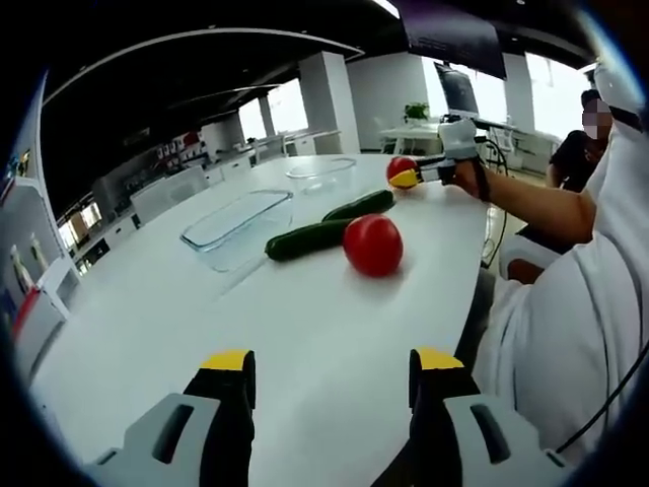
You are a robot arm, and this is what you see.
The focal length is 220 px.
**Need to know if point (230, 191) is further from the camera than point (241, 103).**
no

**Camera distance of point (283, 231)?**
36.7 centimetres

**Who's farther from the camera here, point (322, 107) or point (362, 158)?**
point (322, 107)

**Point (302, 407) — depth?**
12.7 centimetres

